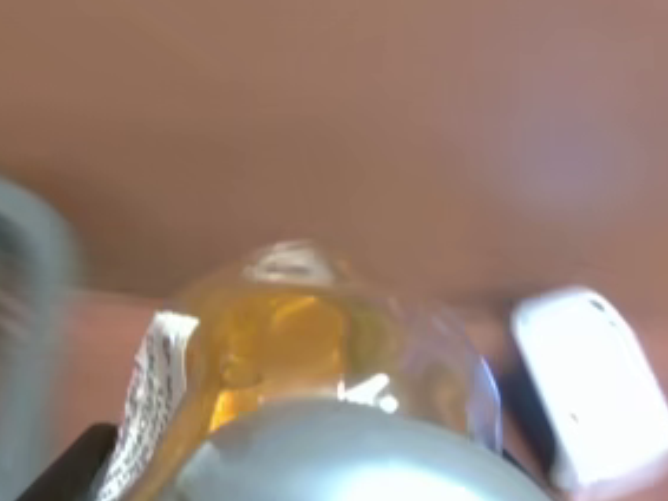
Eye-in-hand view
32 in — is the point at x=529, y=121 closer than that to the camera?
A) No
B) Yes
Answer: B) Yes
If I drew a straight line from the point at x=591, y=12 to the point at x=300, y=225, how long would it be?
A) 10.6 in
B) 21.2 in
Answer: A) 10.6 in
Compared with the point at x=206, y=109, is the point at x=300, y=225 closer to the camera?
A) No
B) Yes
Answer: A) No
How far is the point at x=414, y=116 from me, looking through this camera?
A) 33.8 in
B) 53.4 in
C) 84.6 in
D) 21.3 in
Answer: D) 21.3 in
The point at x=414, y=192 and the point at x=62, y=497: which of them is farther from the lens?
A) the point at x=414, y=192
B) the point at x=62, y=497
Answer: A) the point at x=414, y=192
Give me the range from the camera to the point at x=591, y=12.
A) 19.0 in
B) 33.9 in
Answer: A) 19.0 in
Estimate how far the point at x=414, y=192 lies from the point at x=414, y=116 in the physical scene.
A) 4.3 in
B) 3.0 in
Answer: B) 3.0 in
